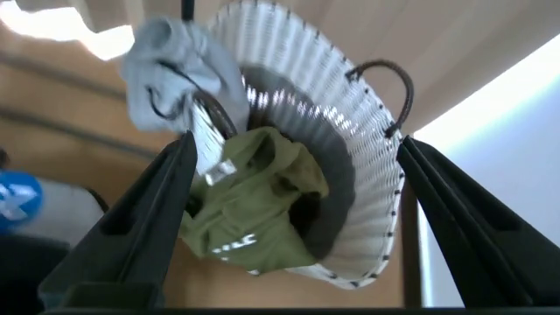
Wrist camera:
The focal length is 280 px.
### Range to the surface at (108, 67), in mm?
810

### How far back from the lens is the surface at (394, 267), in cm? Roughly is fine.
84

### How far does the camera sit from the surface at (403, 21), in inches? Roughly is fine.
30

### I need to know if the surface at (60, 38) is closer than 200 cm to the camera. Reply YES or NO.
YES

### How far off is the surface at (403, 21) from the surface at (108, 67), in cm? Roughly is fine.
84

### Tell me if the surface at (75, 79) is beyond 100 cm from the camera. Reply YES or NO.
NO

